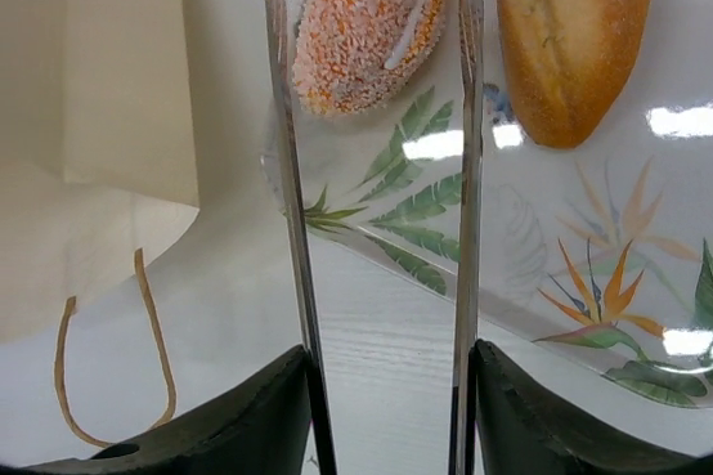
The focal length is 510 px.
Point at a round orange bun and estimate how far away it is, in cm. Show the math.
Pixel: (371, 27)
Edge pixels: (296, 45), (434, 45)
Size in pixels = 434 - 296 = 138 px
True size ~ 7.0 cm
Depth = focal length * true size / size in pixels = 510 * 7.0 / 138 = 25.9 cm
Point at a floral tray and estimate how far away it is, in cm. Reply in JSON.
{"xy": [650, 251], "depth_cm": 25.5}
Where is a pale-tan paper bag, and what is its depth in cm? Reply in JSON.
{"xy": [98, 178], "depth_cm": 21.9}
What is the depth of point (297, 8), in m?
0.305
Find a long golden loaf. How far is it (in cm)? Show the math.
Pixel: (570, 27)
Edge pixels: (505, 61), (635, 61)
Size in pixels = 635 - 505 = 130 px
True size ~ 5.5 cm
Depth = focal length * true size / size in pixels = 510 * 5.5 / 130 = 21.6 cm
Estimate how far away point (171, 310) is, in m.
0.382
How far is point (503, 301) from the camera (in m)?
0.287
